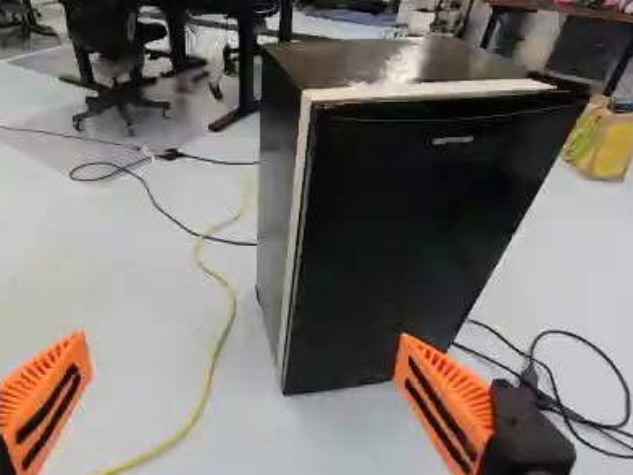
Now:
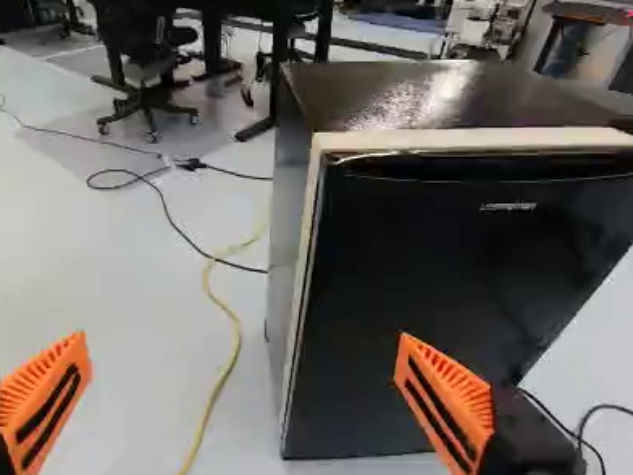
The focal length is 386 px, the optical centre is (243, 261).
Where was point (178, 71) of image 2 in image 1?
[146, 68]
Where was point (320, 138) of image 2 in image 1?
[308, 93]
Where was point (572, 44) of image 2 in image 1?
[509, 31]
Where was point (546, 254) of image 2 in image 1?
[485, 181]
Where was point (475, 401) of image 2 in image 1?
on the gripper
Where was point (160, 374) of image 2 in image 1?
[166, 336]
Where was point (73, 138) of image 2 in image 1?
[49, 135]
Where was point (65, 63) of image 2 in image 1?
[29, 64]
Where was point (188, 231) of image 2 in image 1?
[175, 214]
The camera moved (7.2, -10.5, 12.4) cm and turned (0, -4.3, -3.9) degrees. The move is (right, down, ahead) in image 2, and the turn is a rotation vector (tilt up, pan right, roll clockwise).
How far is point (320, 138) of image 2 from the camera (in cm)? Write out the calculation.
Match in image 1: (308, 93)
Lens distortion: small
With the camera's turn undone = (308, 93) rotated by (0, 4.3, 3.9) degrees = (350, 96)
Shift in y = 96 − 138 = -42 px
Pixels from centre = 96 − 261 = -165 px
Depth = (focal length × move down − pixels from centre × move ahead) ÷ shift = (386 × (-10.5) − (-165) × 12.4) ÷ (-42) = (-4053 − (-2046)) ÷ (-42) = -2007 ÷ (-42) = 47.8 cm
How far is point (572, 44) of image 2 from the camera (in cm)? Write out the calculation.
Match in image 1: (509, 31)
Lens distortion: too large to triangulate
Depth ≈ 289.3 cm
